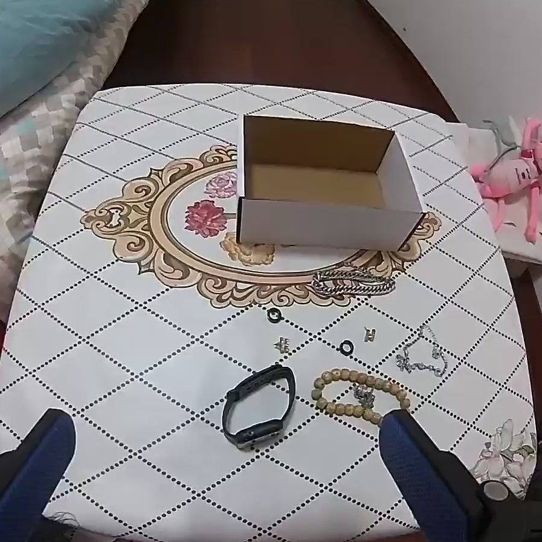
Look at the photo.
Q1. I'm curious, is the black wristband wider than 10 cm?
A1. no

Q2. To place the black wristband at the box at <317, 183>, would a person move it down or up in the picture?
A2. up

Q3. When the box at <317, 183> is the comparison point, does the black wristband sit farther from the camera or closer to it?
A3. closer

